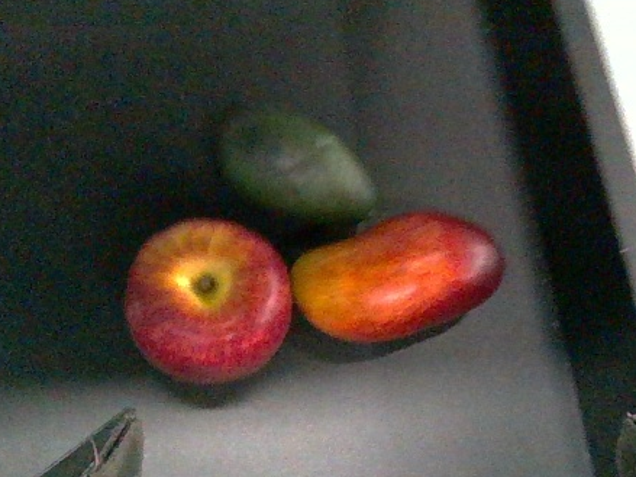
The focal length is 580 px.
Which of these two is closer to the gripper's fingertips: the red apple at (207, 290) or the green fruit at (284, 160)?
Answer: The red apple.
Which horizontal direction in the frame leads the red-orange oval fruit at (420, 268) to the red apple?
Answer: Left.
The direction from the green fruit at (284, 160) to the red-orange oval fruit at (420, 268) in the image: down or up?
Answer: Down.
